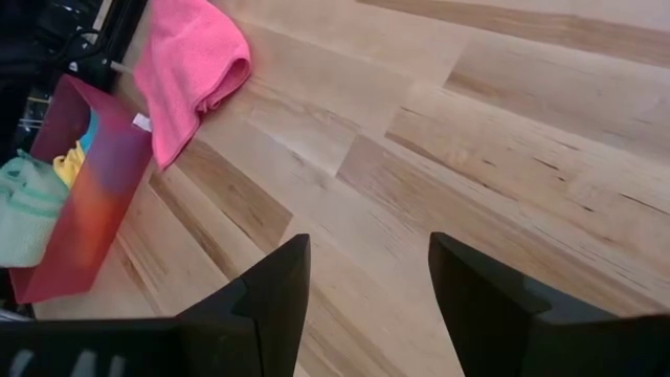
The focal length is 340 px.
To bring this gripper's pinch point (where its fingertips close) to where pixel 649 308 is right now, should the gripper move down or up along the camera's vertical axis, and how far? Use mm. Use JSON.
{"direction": "down", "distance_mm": 36}

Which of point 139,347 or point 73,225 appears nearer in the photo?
point 139,347

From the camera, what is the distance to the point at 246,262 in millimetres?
303

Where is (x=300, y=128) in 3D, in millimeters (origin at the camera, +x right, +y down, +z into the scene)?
(-34, -54, 296)

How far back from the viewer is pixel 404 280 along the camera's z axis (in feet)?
0.726

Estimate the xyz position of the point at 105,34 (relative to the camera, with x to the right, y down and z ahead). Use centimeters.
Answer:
(-37.8, -25.1, 53.9)

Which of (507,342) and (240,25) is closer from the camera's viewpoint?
(507,342)

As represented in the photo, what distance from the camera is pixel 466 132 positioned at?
216mm

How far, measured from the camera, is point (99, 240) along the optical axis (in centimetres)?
43.9

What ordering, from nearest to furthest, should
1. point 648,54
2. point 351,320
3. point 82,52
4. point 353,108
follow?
point 648,54 < point 351,320 < point 353,108 < point 82,52

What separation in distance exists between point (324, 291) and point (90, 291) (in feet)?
1.277

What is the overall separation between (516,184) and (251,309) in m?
0.180

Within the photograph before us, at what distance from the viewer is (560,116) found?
18.9 centimetres

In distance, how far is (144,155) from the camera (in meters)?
0.423

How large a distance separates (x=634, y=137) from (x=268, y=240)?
0.254 meters

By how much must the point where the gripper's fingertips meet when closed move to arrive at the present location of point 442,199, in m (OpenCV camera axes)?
(0.054, -0.013, 0.108)

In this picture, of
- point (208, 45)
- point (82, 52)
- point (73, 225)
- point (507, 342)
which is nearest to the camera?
point (507, 342)

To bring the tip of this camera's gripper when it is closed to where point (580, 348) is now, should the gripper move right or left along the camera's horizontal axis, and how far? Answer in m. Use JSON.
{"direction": "right", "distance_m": 0.024}

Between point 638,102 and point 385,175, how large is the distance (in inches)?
5.63

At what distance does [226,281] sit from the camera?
1.027 ft

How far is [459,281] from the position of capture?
0.084 metres

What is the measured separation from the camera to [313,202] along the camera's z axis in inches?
10.78

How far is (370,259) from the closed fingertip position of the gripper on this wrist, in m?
0.132

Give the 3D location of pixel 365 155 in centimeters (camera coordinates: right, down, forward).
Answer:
(1.9, -2.6, 25.5)

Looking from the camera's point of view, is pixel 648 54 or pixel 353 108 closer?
pixel 648 54

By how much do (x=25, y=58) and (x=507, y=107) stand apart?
1.988 ft

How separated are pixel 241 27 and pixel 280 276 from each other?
1.215 ft
